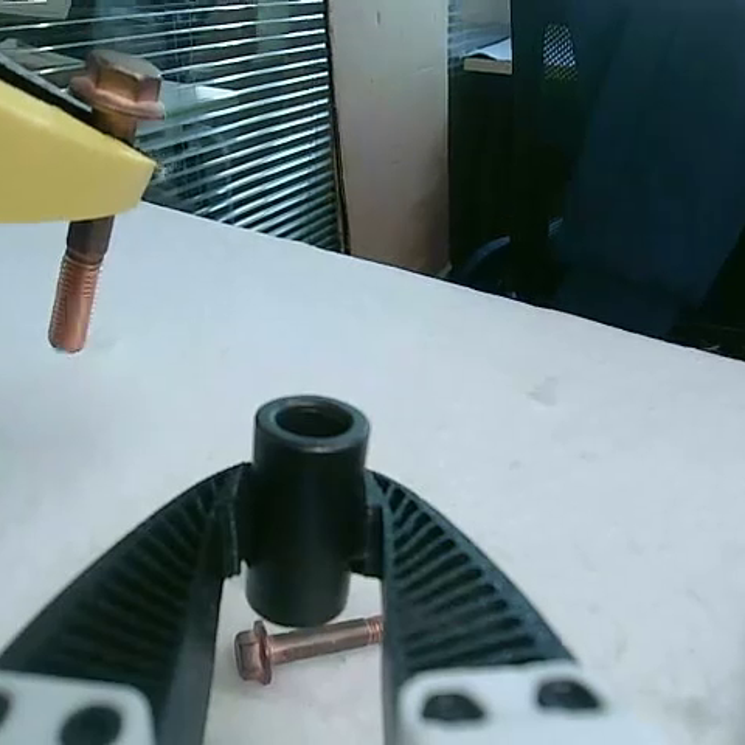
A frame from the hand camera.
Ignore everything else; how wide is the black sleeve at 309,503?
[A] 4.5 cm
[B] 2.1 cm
[B] 2.1 cm
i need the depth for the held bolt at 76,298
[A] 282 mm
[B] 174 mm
[B] 174 mm
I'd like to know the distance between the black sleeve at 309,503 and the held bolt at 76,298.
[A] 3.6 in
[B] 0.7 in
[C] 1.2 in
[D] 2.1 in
[A] 3.6 in
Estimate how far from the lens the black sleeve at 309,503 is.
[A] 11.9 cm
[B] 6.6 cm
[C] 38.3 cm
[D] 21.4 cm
[A] 11.9 cm
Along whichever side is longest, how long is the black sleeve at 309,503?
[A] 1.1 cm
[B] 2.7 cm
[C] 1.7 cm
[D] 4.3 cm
[D] 4.3 cm
